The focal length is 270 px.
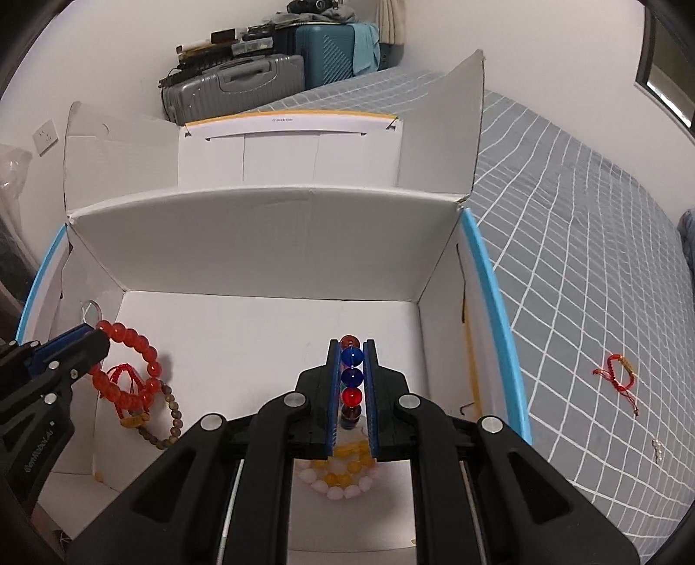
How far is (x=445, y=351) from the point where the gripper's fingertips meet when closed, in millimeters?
74

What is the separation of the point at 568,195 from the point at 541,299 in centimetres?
40.3

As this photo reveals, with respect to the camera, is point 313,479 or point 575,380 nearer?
point 313,479

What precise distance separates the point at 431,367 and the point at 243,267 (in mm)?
167

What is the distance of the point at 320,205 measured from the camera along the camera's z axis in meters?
0.152

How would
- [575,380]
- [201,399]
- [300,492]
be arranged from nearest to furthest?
1. [300,492]
2. [201,399]
3. [575,380]

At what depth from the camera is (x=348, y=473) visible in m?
0.155

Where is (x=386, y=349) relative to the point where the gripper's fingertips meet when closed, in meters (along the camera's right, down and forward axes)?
(0.025, 0.019, 0.086)

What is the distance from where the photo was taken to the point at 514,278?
0.279 metres

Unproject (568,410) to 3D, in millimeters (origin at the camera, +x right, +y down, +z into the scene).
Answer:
(212, 127, 179)

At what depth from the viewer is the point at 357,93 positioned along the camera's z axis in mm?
656

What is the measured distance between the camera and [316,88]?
66.1 cm

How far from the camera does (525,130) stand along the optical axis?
61.4 centimetres

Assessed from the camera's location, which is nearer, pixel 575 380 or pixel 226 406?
pixel 226 406

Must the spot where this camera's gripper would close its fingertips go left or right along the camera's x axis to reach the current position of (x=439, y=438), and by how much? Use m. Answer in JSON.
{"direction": "right", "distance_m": 0.020}

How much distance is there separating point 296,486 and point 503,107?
1074mm

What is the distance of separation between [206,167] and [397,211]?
12.77 inches

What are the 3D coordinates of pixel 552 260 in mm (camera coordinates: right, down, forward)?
(288, -33, 312)

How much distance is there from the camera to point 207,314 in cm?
22.0

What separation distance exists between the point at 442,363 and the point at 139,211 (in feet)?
0.794

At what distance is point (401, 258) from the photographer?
19.2 centimetres

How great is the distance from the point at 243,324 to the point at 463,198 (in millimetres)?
199

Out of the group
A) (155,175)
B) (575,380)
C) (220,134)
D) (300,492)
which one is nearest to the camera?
(300,492)

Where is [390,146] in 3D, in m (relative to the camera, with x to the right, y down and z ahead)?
(0.049, -0.190, 0.338)

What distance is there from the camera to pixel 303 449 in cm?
6.0

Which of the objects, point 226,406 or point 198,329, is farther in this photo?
point 198,329

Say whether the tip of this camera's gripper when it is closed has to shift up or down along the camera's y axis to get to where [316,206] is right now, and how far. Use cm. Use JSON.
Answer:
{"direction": "up", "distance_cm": 8.2}
